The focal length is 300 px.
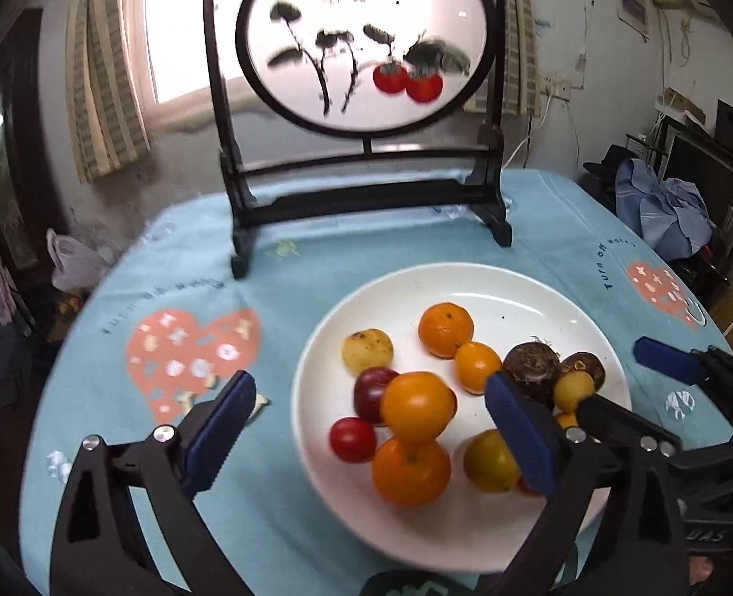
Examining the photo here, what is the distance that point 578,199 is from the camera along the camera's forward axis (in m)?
0.432

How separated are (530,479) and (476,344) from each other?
0.138 meters

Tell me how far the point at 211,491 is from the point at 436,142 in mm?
1052

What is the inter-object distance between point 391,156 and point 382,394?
0.924ft

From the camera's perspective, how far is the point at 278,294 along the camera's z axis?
0.298 meters

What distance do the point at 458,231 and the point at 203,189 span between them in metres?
0.919

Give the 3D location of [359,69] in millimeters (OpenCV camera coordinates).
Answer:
(-8, -256, 260)

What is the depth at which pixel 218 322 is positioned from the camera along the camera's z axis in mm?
271

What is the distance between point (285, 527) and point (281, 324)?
17.8 cm

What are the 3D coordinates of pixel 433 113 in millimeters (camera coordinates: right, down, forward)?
(77, -212, 288)

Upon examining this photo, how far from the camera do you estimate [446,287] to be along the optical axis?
10.82 inches

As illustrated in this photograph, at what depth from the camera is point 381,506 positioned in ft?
0.474

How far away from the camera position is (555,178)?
505mm

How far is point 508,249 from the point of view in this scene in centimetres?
35.4

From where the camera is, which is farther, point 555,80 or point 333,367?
point 555,80

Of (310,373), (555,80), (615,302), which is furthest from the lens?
(555,80)

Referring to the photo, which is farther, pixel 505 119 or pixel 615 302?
pixel 505 119

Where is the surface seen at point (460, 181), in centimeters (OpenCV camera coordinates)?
(14.2, -17.4, 40.6)

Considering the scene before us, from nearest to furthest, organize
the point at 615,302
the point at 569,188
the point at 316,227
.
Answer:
1. the point at 615,302
2. the point at 316,227
3. the point at 569,188

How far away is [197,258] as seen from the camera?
0.363 meters

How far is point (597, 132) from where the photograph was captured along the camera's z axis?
0.832 metres

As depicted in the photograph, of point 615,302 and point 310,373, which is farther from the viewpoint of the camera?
point 615,302

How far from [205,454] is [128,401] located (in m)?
0.219
